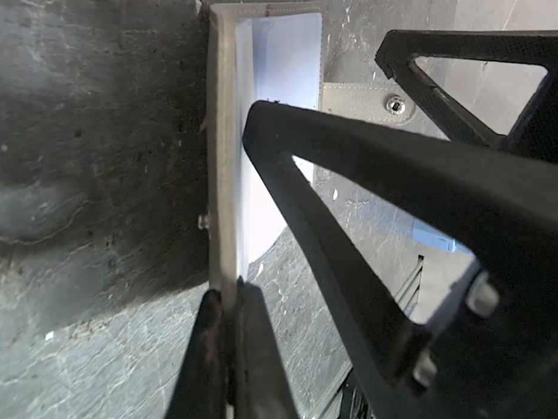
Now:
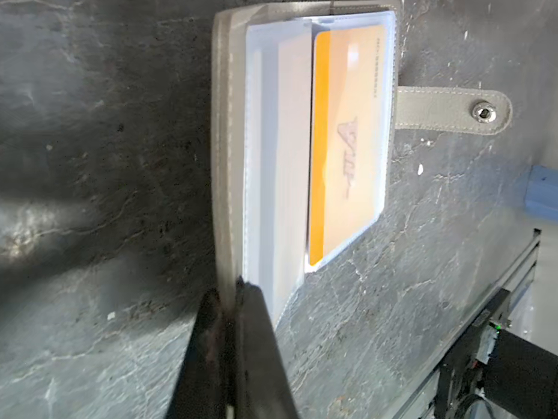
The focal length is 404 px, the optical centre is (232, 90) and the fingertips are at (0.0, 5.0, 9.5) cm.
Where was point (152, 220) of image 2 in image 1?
[100, 232]
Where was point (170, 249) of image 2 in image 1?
[115, 263]
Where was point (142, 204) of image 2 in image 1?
[91, 214]
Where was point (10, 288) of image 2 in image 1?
out of view
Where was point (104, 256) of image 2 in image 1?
[48, 270]
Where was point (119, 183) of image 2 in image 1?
[71, 190]
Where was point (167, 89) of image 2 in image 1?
[126, 98]
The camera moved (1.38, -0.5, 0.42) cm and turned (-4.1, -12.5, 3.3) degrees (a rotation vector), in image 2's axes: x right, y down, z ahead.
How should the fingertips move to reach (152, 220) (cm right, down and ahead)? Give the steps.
In image 1: (100, 232)
Lens distortion: small
Without the rotation = (100, 232) rotated by (4.1, 12.5, -3.3) degrees = (201, 199)
Parallax in x = 201 − 152 = 49 px
Pixels from centre = 201 − 232 = -31 px
Depth = (focal length × move right − pixels from centre × move ahead) ÷ parallax = (404 × 1.38 − (-31) × 0.42) ÷ 49 = (557.52 − (-13.02)) ÷ 49 = 570.54 ÷ 49 = 11.6 cm
Right of the camera ≈ -2.3 cm
Down from the camera ≈ 3.5 cm
Offset = (right, down, depth) − fingertips = (-2.3, 3.5, 11.6) − (0.0, 5.0, 9.5) = (-2.3, -1.5, 2.1) cm
Between the fingers? no
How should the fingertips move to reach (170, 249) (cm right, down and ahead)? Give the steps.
In image 1: (115, 263)
Lens distortion: small
Without the rotation = (115, 263) rotated by (4.1, 12.5, -3.3) degrees = (217, 228)
Parallax in x = 217 − 170 = 47 px
Pixels from centre = 217 − 232 = -15 px
Depth = (focal length × move right − pixels from centre × move ahead) ÷ parallax = (404 × 1.38 − (-15) × 0.42) ÷ 47 = (557.52 − (-6.3)) ÷ 47 = 563.82 ÷ 47 = 12.0 cm
Right of the camera ≈ -1.9 cm
Down from the camera ≈ 4.4 cm
Offset = (right, down, depth) − fingertips = (-1.9, 4.4, 12.0) − (0.0, 5.0, 9.5) = (-1.9, -0.6, 2.5) cm
Between the fingers? no
